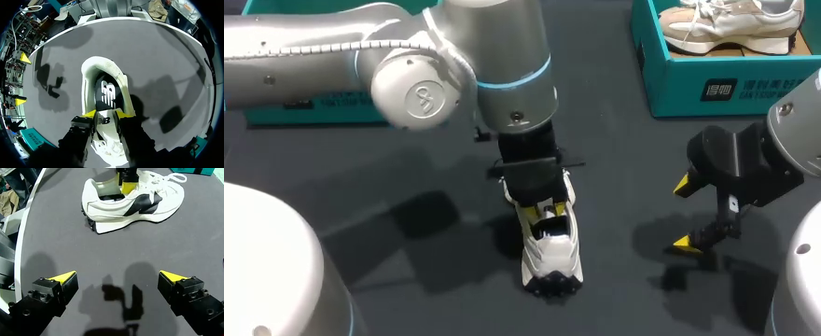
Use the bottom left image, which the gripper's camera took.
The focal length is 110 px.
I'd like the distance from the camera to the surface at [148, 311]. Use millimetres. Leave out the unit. 218
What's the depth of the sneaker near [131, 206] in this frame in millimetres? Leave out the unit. 213
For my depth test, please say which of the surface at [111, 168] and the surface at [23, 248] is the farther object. surface at [111, 168]
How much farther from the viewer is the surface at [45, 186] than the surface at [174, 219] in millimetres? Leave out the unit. 96
